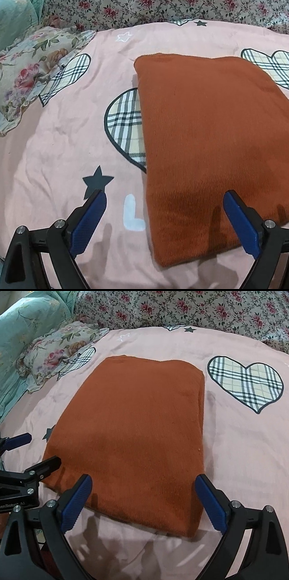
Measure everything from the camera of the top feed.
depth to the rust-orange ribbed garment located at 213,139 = 14.5 cm.
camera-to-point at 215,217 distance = 11.5 cm.
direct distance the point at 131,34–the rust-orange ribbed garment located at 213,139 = 43.6 cm.
